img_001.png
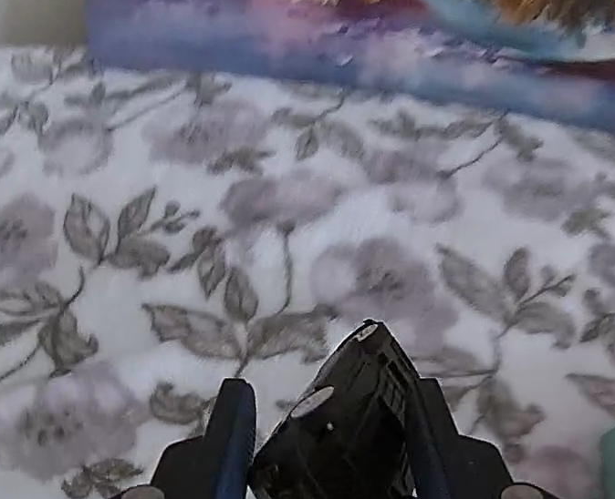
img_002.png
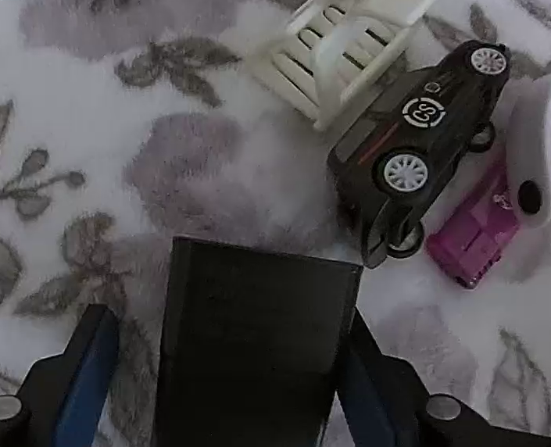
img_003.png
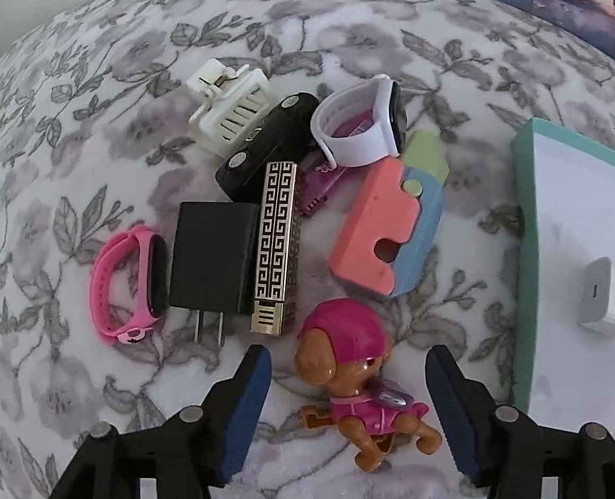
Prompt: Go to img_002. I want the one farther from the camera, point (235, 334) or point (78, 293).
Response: Point (78, 293).

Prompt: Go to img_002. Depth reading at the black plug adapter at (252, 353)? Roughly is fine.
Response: 10 centimetres.

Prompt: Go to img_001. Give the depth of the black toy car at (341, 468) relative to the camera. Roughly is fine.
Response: 10 centimetres.

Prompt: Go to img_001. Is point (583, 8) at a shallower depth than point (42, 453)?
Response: No.

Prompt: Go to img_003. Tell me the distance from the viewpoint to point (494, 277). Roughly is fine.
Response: 16 centimetres.

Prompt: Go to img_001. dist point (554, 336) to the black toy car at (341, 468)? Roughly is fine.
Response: 20 centimetres.

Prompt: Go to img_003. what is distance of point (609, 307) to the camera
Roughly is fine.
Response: 12 centimetres.

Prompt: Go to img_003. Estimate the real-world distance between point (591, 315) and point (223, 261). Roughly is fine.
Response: 20 centimetres.

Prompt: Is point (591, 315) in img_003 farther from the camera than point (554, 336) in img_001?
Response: No.

